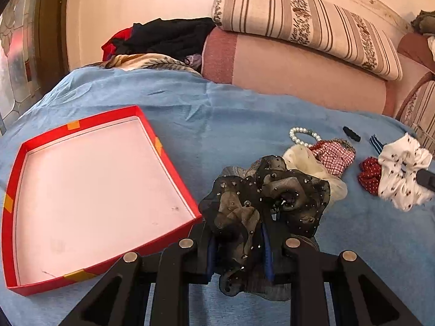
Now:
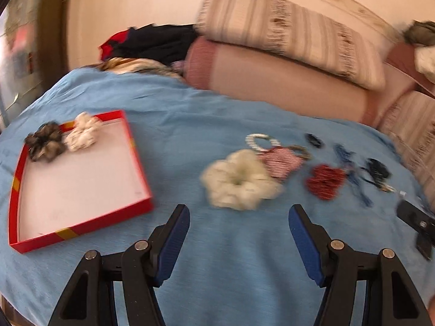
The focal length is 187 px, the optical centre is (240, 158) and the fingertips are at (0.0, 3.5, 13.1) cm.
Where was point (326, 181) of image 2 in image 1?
[378, 175]
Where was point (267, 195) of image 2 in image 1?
[337, 195]
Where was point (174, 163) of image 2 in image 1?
[213, 165]
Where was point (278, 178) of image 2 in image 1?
[335, 175]
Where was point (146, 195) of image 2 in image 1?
[190, 212]
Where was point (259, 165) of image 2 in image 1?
[316, 162]
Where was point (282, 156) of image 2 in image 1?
[332, 151]
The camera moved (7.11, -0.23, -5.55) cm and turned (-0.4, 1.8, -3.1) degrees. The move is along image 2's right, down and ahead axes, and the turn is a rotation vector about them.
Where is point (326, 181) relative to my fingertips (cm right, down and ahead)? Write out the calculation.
In image 1: (378, 175)
Lens distortion: too large to triangulate
Depth ≈ 33.9 cm
Right of the camera ≈ 17.1 cm
Down from the camera ≈ 4.4 cm
From the fingertips = (right, down, depth) - fingertips = (17.1, 4.4, 33.9) - (0.0, 3.5, 13.1) = (17.1, 0.9, 20.8) cm
Between the fingers? no
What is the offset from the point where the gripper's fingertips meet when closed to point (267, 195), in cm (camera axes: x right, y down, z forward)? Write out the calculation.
In image 1: (337, 195)
Lens distortion: too large to triangulate
Depth ≈ 28.0 cm
Right of the camera ≈ 4.2 cm
Down from the camera ≈ 5.6 cm
From the fingertips = (right, down, depth) - fingertips = (4.2, 5.6, 28.0) - (0.0, 3.5, 13.1) = (4.2, 2.1, 14.9) cm
Between the fingers? no
